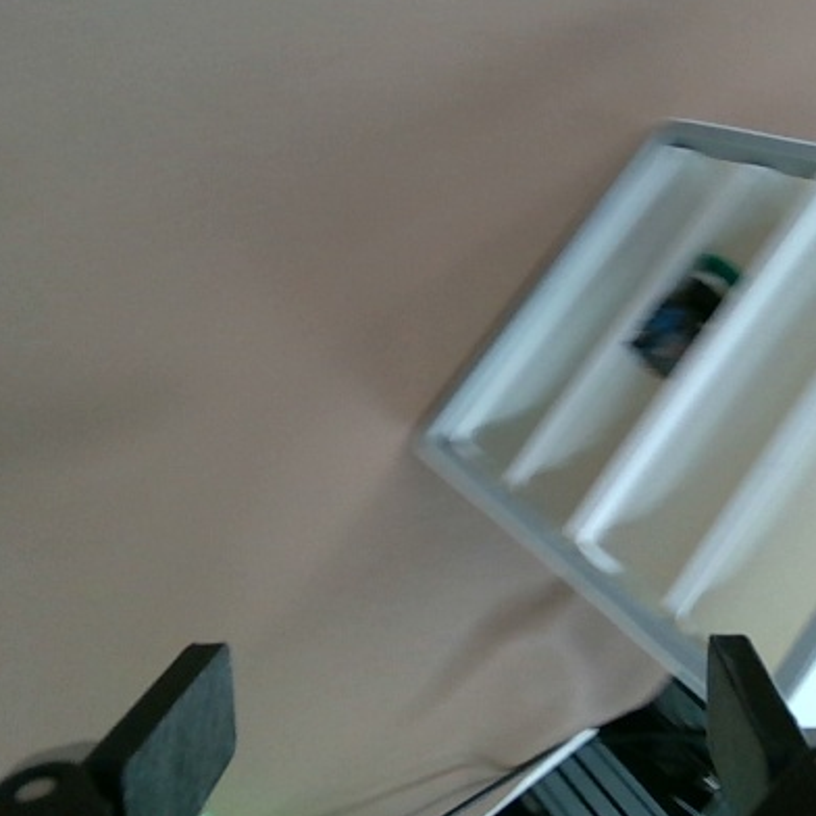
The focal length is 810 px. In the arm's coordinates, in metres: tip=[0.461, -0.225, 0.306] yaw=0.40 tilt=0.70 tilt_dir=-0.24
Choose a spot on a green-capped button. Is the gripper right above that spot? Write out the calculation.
Green-capped button: at (683, 307)
Where the gripper would land: (145, 242)
Error right in the picture ~ 0.270 m
Error up in the picture ~ -0.072 m
Picture right, in the arm's axes = (cos(yaw), sin(yaw)) = (cos(0.40), sin(0.40)) = (0.921, 0.389)
Picture up, in the arm's axes = (-sin(yaw), cos(yaw)) = (-0.389, 0.921)
Move = error right * picture right + error up * picture up = 0.270 * (0.921, 0.389) + (-0.072) * (-0.389, 0.921) = (0.277, 0.039) m
Goal = tip + move = (0.461, -0.225) + (0.277, 0.039) = (0.738, -0.186) m
Length of the move = sqrt(0.277**2 + 0.039**2) = 0.280 m
Lined up (within 0.02 m)? 0.280 >= 0.02, so no
